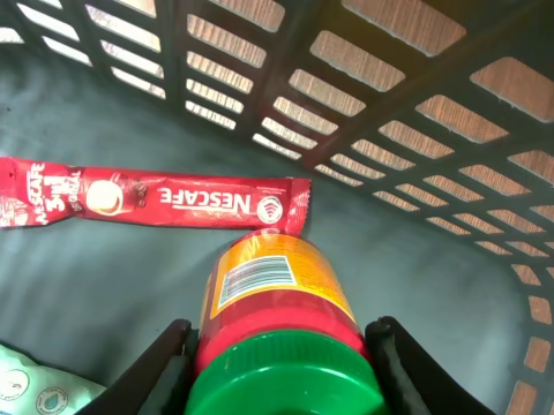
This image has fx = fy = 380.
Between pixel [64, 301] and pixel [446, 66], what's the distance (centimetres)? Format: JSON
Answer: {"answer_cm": 20.1}
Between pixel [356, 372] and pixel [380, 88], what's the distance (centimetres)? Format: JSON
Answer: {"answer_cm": 7.7}
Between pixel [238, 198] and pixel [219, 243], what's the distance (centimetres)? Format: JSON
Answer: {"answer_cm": 2.8}
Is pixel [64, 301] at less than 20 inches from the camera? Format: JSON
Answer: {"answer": true}
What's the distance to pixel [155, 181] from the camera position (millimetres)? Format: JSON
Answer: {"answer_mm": 193}
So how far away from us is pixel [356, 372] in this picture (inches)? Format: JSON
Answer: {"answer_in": 2.7}
